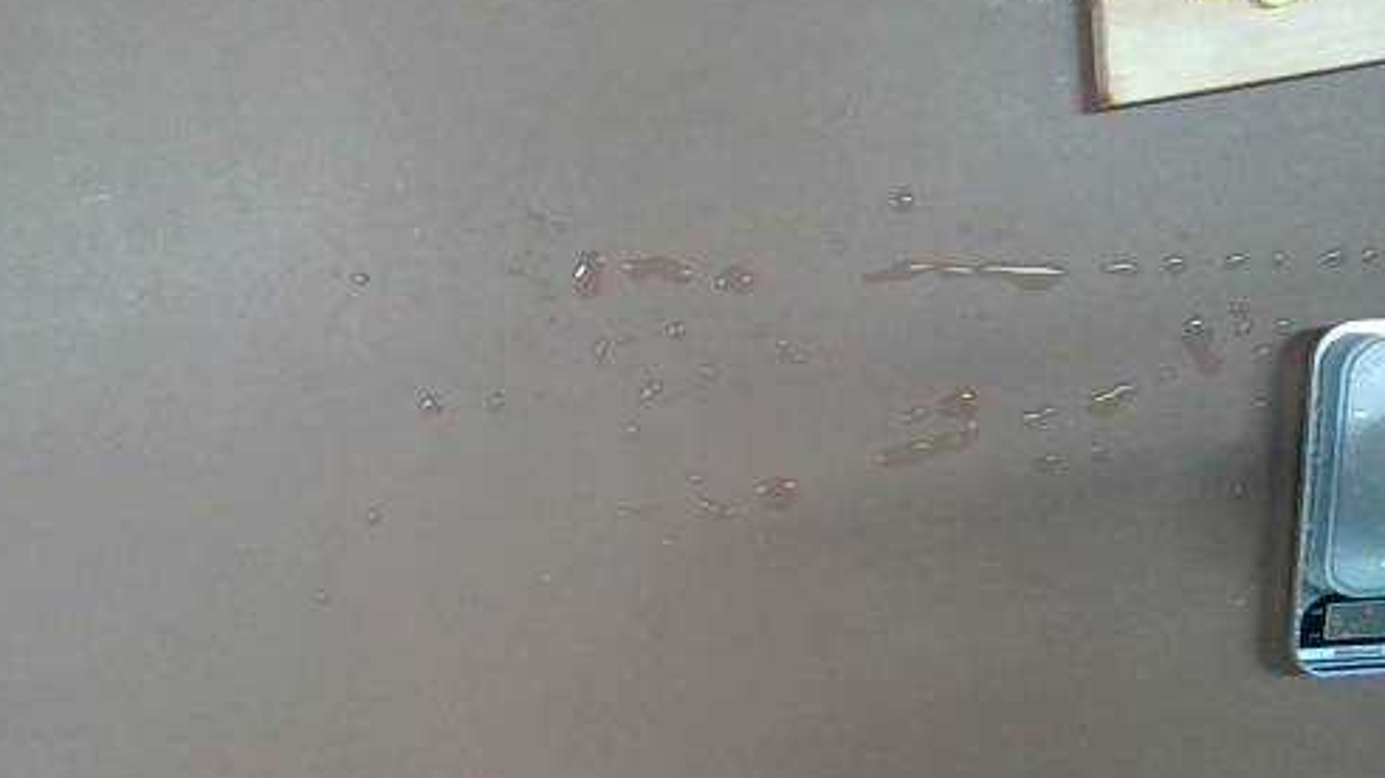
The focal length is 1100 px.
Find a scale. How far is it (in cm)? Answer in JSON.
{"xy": [1375, 404], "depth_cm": 57.6}
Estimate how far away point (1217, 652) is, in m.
0.649
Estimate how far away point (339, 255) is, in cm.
60.5
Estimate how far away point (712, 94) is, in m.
0.584
